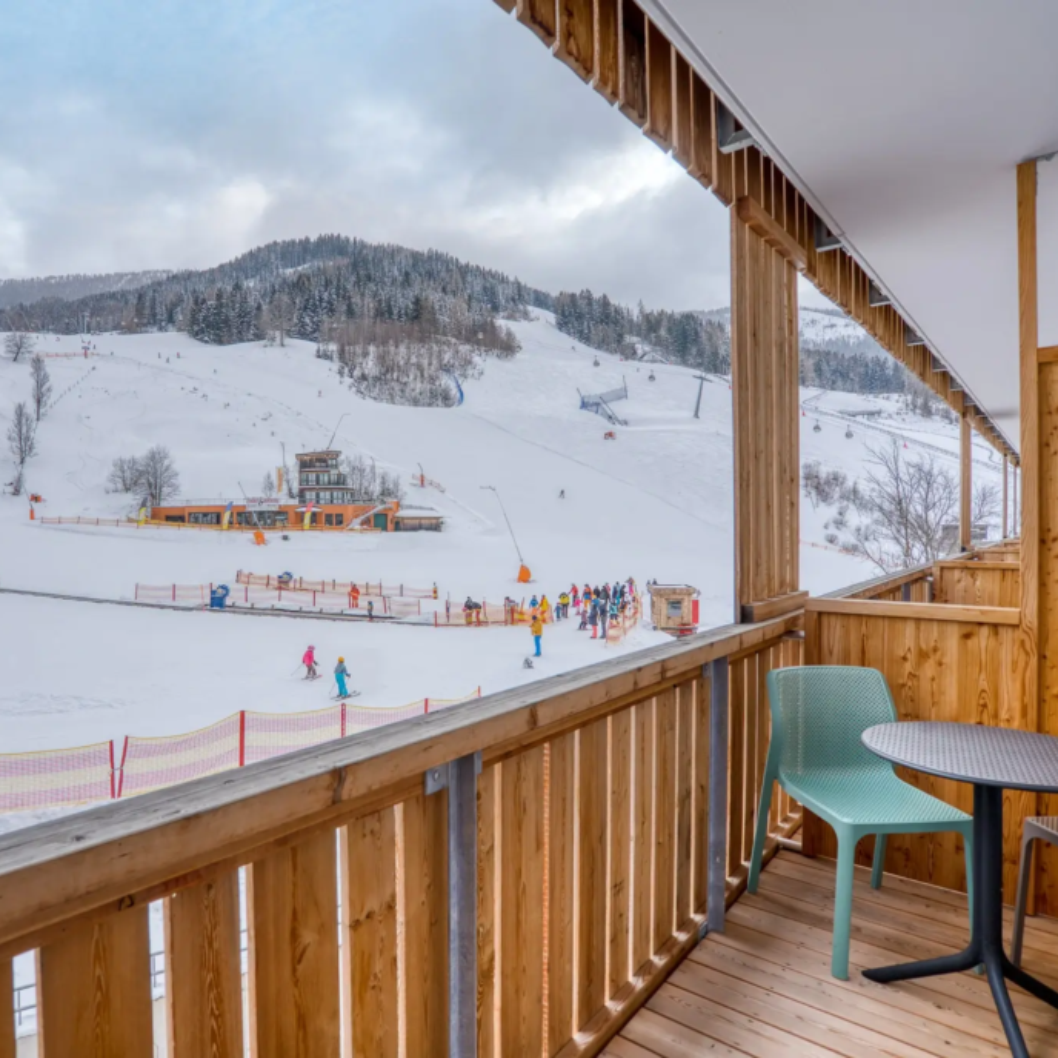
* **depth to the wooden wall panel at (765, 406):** 302 cm
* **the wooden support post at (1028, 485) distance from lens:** 268 cm
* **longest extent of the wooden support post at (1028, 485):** 228 cm
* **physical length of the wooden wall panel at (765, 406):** 154 cm
